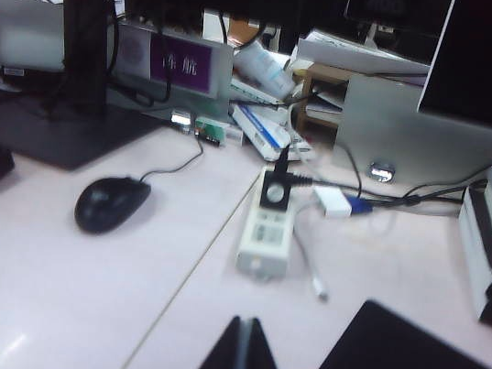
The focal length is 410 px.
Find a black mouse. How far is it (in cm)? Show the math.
Pixel: (108, 201)
Edge pixels: (82, 228), (131, 179)
Size in pixels = sqrt((131 - 82)^2 + (228 - 179)^2) = 69 px
Physical size ≈ 8.6 cm
Depth = focal length * physical size / size in pixels = 410 * 8.6 / 69 = 51.1 cm
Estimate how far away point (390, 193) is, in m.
0.675
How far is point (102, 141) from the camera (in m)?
0.662
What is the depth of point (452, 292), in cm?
49.2
